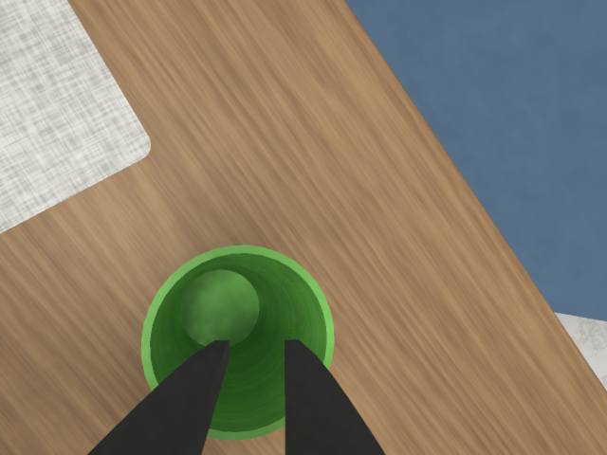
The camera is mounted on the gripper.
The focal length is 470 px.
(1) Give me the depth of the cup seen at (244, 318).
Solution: Close to 10 inches.
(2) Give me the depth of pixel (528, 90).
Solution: Close to 26 inches.
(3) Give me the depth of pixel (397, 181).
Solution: Close to 12 inches.
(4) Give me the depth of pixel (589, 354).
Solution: Close to 55 inches.
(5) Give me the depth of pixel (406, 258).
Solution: Close to 12 inches.
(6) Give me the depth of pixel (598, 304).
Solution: Close to 33 inches.
